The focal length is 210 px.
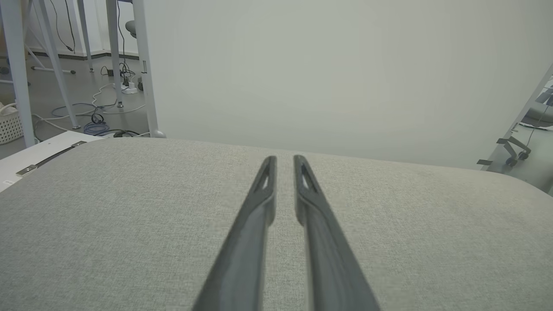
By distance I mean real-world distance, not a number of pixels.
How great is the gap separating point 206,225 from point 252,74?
45.5 cm

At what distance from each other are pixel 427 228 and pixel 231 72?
554 mm

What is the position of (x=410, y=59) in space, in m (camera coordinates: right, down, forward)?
(0.373, -0.245, 0.573)

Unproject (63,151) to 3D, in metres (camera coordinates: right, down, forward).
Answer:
(-0.666, 0.011, 0.633)

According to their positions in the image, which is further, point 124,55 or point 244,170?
point 124,55

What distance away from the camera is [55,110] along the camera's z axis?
3.969 feet

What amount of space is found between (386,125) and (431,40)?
0.26 meters

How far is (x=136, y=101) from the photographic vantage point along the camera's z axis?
149.1 centimetres

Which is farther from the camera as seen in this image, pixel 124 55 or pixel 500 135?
pixel 124 55

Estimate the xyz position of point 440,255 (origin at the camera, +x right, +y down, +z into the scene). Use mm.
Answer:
(202, 132, 250)

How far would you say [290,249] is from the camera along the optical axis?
0.764 ft

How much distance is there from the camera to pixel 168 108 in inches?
25.27

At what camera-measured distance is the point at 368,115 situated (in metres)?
0.66

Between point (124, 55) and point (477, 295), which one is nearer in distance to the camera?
point (477, 295)

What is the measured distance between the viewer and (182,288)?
0.19 m

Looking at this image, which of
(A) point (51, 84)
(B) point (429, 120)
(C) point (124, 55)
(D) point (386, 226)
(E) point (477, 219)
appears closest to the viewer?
(D) point (386, 226)

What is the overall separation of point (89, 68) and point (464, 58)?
9.077 ft

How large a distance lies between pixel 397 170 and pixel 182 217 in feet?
1.37

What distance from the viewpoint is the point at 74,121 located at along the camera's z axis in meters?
1.07

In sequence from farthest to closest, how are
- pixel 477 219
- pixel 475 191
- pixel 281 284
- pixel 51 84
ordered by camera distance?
1. pixel 51 84
2. pixel 475 191
3. pixel 477 219
4. pixel 281 284

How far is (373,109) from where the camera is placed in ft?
2.12

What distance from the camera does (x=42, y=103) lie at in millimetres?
1283

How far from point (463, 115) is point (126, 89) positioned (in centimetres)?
200.9
